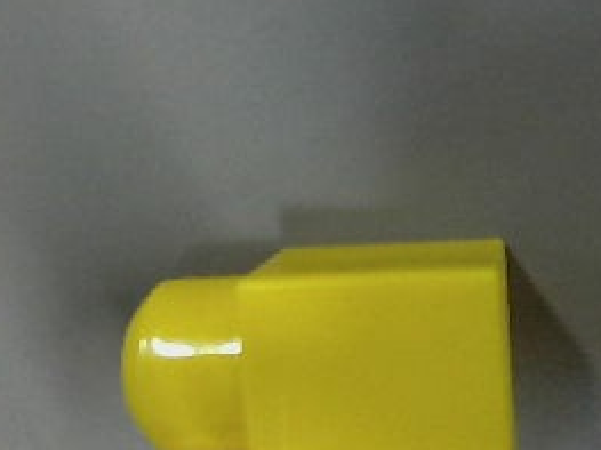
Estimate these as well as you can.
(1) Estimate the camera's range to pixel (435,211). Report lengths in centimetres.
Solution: 17.5cm.
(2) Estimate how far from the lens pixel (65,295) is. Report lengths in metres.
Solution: 0.190m.
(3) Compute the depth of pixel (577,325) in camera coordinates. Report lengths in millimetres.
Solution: 173mm.
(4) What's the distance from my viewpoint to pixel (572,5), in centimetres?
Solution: 16.6cm.
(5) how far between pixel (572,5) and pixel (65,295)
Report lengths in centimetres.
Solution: 10.0cm.
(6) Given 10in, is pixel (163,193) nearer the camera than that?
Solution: Yep.
